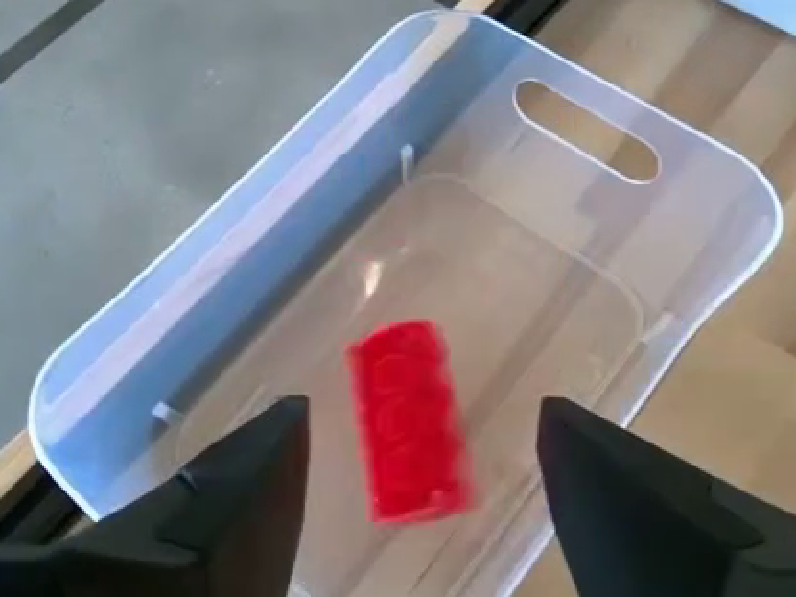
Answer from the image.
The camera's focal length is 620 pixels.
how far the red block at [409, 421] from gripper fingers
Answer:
It's 4.3 in.
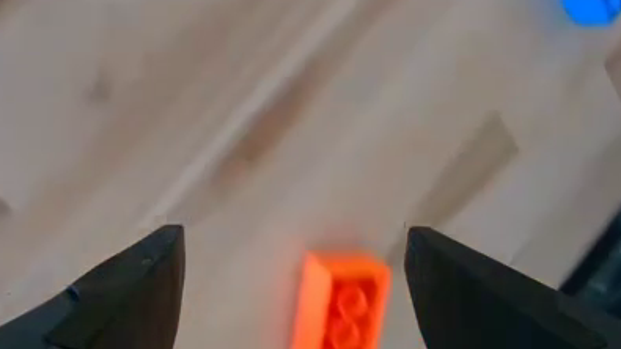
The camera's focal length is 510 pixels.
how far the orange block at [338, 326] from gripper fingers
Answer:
It's 5.1 in.
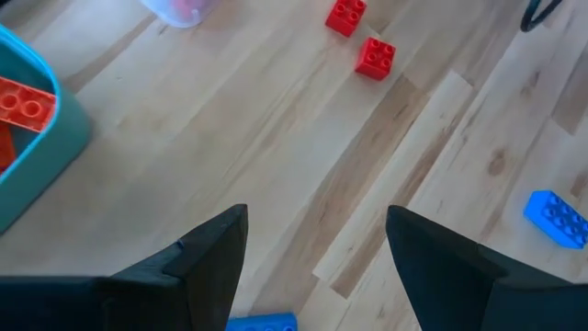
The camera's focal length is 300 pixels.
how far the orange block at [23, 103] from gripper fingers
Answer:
It's 10.7 in.
